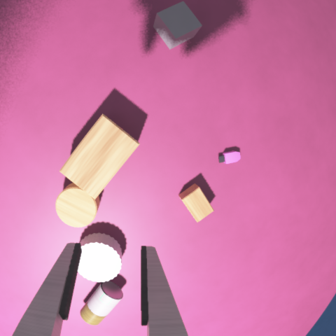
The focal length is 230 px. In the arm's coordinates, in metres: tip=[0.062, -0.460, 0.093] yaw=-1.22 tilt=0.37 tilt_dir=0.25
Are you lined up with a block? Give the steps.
Block: pixel (99, 156)
Going straight down, the gripper lands at: (120, 177)
Offset right in the image: about -0.019 m
Offset up in the image: about 0.027 m
Image right, in the arm's axes = (cos(yaw), sin(yaw)) = (cos(-1.22), sin(-1.22)) = (0.344, -0.939)
Image up, in the arm's axes = (-sin(yaw), cos(yaw)) = (0.939, 0.344)
Move = offset right * image right + offset up * image up = -0.019 * (0.344, -0.939) + 0.027 * (0.939, 0.344) = (0.019, 0.027) m
New position = tip + move = (0.062, -0.460) + (0.019, 0.027) = (0.081, -0.433) m
Length of the move = sqrt(0.019^2 + 0.027^2) = 0.033 m
Lined up (within 0.02 m)? 0.033 >= 0.02, so no
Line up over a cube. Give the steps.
Cube: pixel (176, 25)
Going straight down, the gripper lands at: (120, 177)
Offset right in the image: about 0.054 m
Offset up in the image: about 0.162 m
Image right, in the arm's axes = (cos(yaw), sin(yaw)) = (cos(-1.22), sin(-1.22)) = (0.344, -0.939)
Image up, in the arm's axes = (-sin(yaw), cos(yaw)) = (0.939, 0.344)
Move = offset right * image right + offset up * image up = 0.054 * (0.344, -0.939) + 0.162 * (0.939, 0.344) = (0.171, 0.005) m
New position = tip + move = (0.062, -0.460) + (0.171, 0.005) = (0.233, -0.455) m
Length of the move = sqrt(0.171^2 + 0.005^2) = 0.171 m
Lined up already (within 0.02 m)? 0.171 >= 0.02, so no
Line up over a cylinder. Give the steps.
Cylinder: pixel (76, 206)
Going straight down, the gripper lands at: (120, 177)
Offset right in the image: about -0.045 m
Offset up in the image: about -0.027 m
Image right, in the arm's axes = (cos(yaw), sin(yaw)) = (cos(-1.22), sin(-1.22)) = (0.344, -0.939)
Image up, in the arm's axes = (-sin(yaw), cos(yaw)) = (0.939, 0.344)
Move = offset right * image right + offset up * image up = -0.045 * (0.344, -0.939) + (-0.027) * (0.939, 0.344) = (-0.041, 0.033) m
New position = tip + move = (0.062, -0.460) + (-0.041, 0.033) = (0.021, -0.427) m
Length of the move = sqrt((-0.041)^2 + 0.033^2) = 0.053 m
Lined up already (within 0.02 m)? 0.053 >= 0.02, so no
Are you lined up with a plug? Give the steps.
Plug: pixel (230, 157)
Going straight down, the gripper lands at: (120, 177)
Offset right in the image: about 0.124 m
Offset up in the image: about 0.026 m
Image right, in the arm's axes = (cos(yaw), sin(yaw)) = (cos(-1.22), sin(-1.22)) = (0.344, -0.939)
Image up, in the arm's axes = (-sin(yaw), cos(yaw)) = (0.939, 0.344)
Move = offset right * image right + offset up * image up = 0.124 * (0.344, -0.939) + 0.026 * (0.939, 0.344) = (0.067, -0.107) m
New position = tip + move = (0.062, -0.460) + (0.067, -0.107) = (0.129, -0.567) m
Length of the move = sqrt(0.067^2 + (-0.107)^2) = 0.126 m
Lined up (within 0.02 m)? 0.126 >= 0.02, so no
